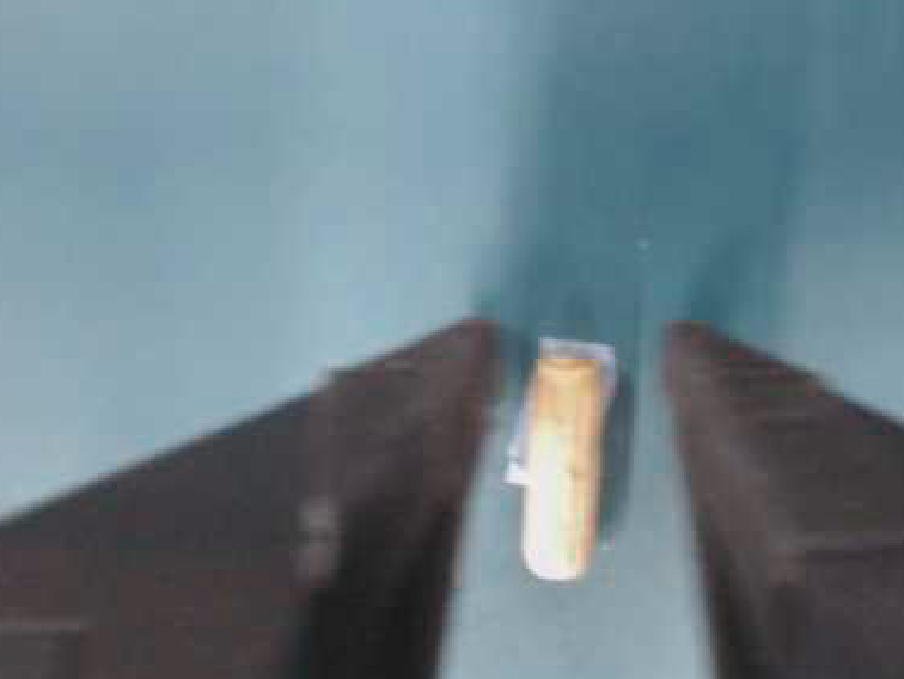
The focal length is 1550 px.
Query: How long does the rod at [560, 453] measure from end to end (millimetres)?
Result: About 27 millimeters, I think.
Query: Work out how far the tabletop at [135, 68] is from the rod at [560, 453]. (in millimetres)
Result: 65 millimeters or so.
